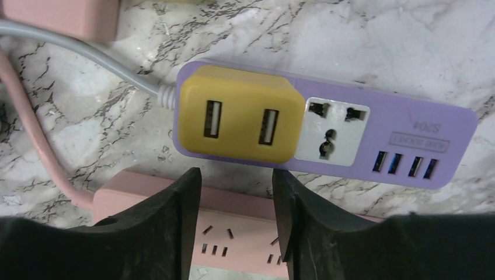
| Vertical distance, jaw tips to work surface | 19 mm. |
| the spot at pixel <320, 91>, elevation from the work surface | 28 mm. |
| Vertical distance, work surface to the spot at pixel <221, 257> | 28 mm. |
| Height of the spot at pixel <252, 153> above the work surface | 62 mm. |
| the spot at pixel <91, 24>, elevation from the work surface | 24 mm. |
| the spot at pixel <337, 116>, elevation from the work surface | 29 mm. |
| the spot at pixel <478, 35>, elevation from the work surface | 0 mm. |
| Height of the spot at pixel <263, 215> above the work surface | 25 mm. |
